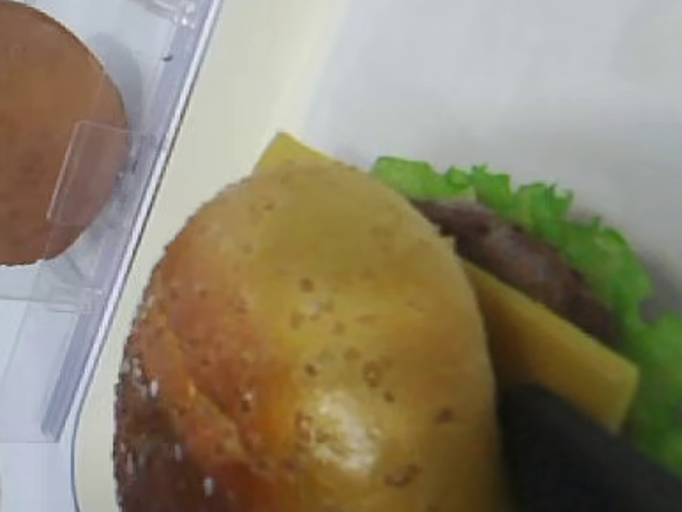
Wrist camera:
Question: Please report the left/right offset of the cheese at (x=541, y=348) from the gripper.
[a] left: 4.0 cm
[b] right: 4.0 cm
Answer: [b]

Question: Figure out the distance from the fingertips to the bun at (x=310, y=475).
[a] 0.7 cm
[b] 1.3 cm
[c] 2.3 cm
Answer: [c]

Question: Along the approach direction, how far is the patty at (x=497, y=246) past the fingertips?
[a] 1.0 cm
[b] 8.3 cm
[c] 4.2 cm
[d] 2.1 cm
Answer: [d]

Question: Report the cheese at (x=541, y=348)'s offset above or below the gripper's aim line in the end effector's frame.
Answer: Up: 1.1 cm.

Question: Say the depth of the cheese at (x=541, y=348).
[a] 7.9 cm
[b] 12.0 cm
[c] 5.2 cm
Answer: [b]

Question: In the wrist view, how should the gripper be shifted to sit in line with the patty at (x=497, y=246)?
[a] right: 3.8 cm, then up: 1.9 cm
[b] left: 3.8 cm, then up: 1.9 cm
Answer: [a]

